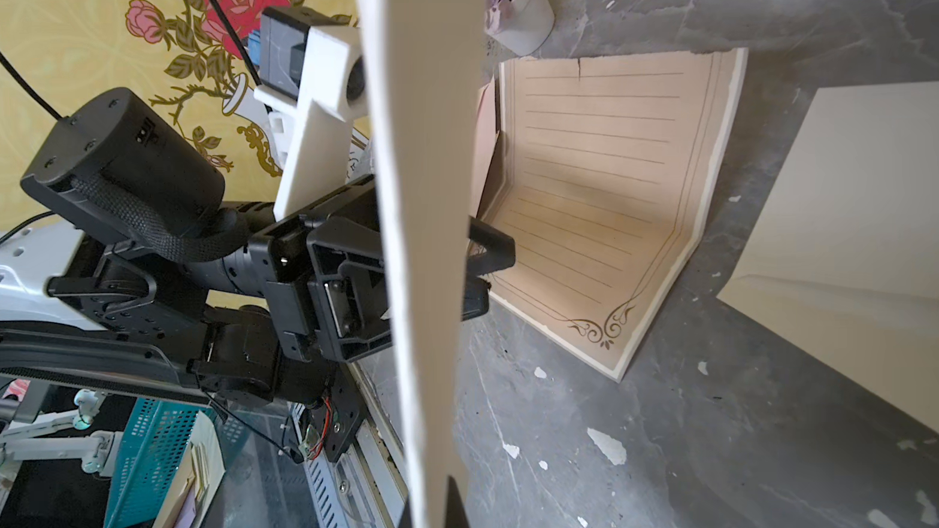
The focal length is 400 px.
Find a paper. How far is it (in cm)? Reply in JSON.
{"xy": [614, 127], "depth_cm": 27.9}
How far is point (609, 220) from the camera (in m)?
0.290
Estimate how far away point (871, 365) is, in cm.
17.4
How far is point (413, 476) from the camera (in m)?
0.067
